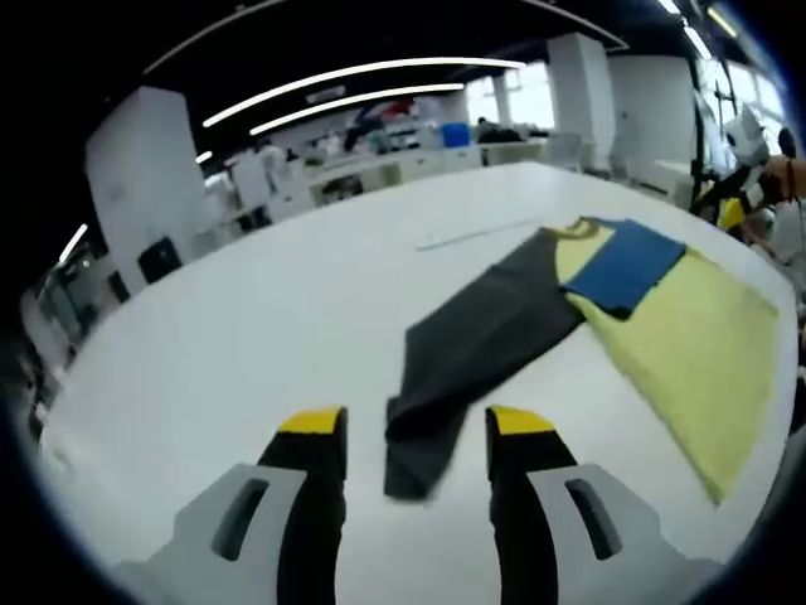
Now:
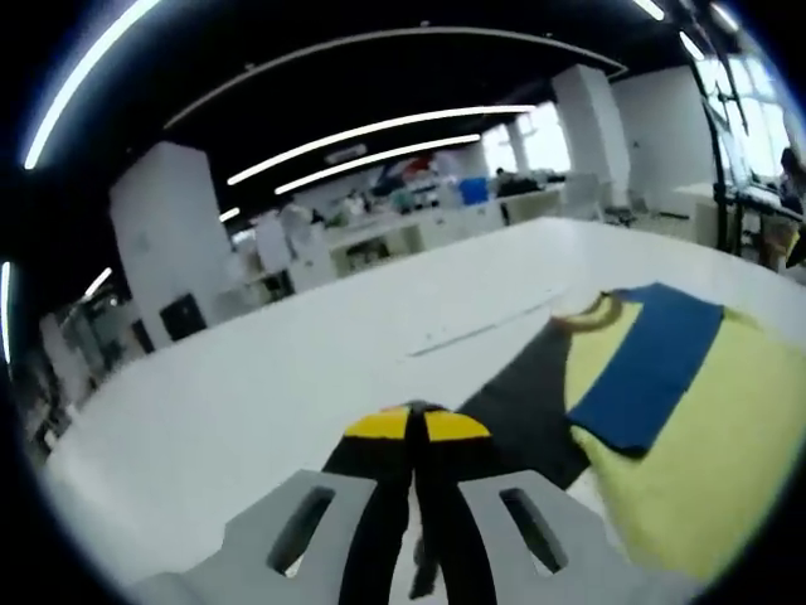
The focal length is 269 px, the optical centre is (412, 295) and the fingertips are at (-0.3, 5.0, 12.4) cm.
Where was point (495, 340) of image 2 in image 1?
[492, 241]
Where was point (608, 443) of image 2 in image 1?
[599, 304]
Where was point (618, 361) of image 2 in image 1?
[598, 259]
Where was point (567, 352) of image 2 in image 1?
[554, 250]
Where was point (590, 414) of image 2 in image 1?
[580, 286]
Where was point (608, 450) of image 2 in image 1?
[599, 310]
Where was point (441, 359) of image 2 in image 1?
[447, 252]
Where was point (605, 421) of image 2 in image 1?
[593, 292]
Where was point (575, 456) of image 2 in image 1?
[572, 311]
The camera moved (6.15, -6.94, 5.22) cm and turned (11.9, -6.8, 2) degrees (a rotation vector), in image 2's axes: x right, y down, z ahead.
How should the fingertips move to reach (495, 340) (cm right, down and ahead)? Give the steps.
In image 1: (492, 241)
Lens distortion: too large to triangulate
Depth by eye: about 34.8 cm
Right of the camera: about 11.2 cm
Down from the camera: about 6.1 cm
Offset = (right, down, depth) - fingertips = (11.2, 6.1, 34.8) - (-0.3, 5.0, 12.4) = (11.5, 1.1, 22.4) cm
Between the fingers? no
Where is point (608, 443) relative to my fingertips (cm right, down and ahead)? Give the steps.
In image 1: (599, 304)
Lens distortion: too large to triangulate
Depth by eye: about 14.6 cm
Right of the camera: about 15.6 cm
Down from the camera: about 11.7 cm
Offset = (right, down, depth) - fingertips = (15.6, 11.7, 14.6) - (-0.3, 5.0, 12.4) = (15.9, 6.7, 2.2) cm
Between the fingers? no
